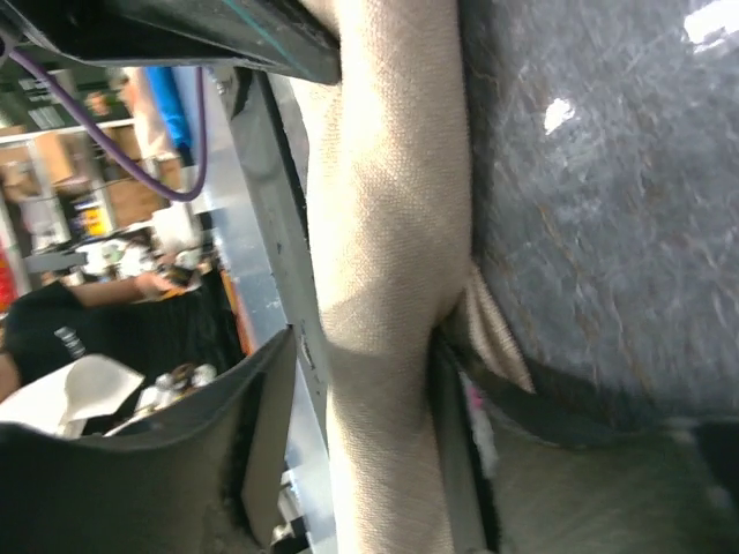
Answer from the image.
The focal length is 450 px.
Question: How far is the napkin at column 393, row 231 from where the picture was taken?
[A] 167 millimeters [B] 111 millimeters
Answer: B

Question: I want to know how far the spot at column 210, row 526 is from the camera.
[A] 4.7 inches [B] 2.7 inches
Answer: B

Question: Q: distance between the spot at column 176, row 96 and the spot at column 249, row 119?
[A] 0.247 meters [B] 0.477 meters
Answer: B

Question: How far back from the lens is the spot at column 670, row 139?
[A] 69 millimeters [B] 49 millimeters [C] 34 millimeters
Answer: A

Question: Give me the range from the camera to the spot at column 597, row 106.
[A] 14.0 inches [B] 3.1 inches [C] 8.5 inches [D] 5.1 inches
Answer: B

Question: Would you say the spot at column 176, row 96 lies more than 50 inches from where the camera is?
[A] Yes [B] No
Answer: B

